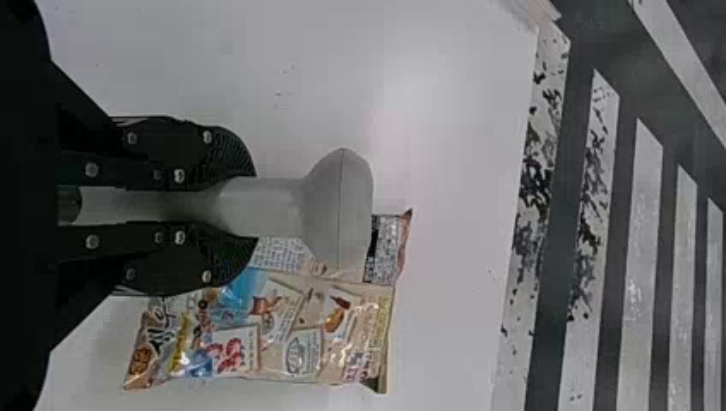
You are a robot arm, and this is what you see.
distance camera the spot at pixel (584,223)
=> 88.4 in
Given the spot at pixel (593,353) and the spot at pixel (148,374), return the one closer to the camera.
=> the spot at pixel (148,374)
Camera-to-spot at pixel (283,95) range?
=> 13.8 in
What depth does the camera see the spot at pixel (160,382) at?
=> 9.8 in
The spot at pixel (95,36) and the spot at pixel (543,134): which is further from the camera?
=> the spot at pixel (543,134)
What's the length of the vector from the spot at pixel (283,95) to the spot at pixel (148,374)?
=> 9.8 in
